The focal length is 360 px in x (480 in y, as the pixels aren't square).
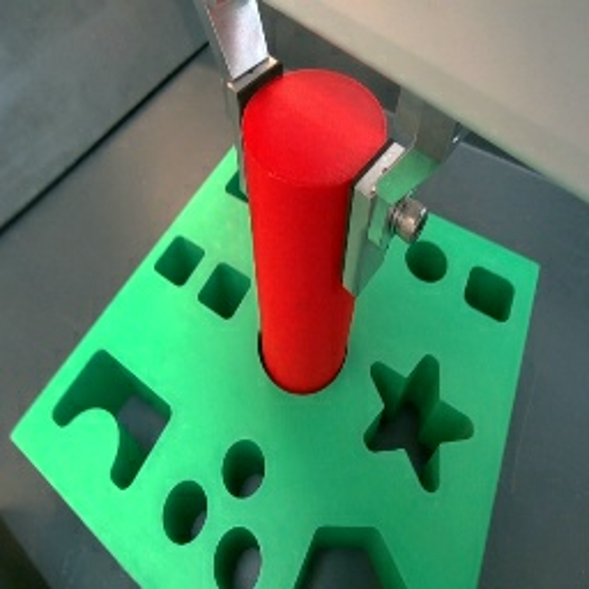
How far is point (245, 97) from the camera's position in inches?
5.18

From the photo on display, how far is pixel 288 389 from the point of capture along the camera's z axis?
0.20 m

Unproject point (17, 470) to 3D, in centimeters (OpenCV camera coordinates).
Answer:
(-17.9, 8.7, 23.5)

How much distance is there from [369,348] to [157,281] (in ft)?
0.46

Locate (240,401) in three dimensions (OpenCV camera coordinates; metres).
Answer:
(-0.026, 0.044, 0.196)

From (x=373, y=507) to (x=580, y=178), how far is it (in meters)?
0.14

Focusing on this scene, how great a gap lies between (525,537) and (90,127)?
45.0 centimetres

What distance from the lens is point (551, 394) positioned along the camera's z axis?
23.9 cm

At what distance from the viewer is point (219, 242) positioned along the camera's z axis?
248 mm

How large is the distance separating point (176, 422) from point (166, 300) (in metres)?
0.06

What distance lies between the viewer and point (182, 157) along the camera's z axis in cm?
36.4

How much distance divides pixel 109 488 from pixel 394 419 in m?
0.17

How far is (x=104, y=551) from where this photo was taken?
0.21 m

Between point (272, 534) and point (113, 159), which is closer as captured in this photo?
point (272, 534)

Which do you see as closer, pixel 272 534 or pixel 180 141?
pixel 272 534

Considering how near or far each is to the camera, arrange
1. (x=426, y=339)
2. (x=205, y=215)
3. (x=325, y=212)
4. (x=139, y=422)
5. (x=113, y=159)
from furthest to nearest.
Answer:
(x=113, y=159)
(x=205, y=215)
(x=139, y=422)
(x=426, y=339)
(x=325, y=212)

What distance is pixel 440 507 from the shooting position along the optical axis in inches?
6.59

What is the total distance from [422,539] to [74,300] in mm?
281

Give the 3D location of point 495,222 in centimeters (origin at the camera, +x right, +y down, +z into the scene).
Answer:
(17.9, -4.7, 30.7)

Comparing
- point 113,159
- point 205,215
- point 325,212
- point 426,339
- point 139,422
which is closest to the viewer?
point 325,212

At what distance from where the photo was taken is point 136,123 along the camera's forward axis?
39.3cm

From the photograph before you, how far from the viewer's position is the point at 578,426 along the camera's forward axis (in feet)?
0.75

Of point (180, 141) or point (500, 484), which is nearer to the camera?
point (500, 484)
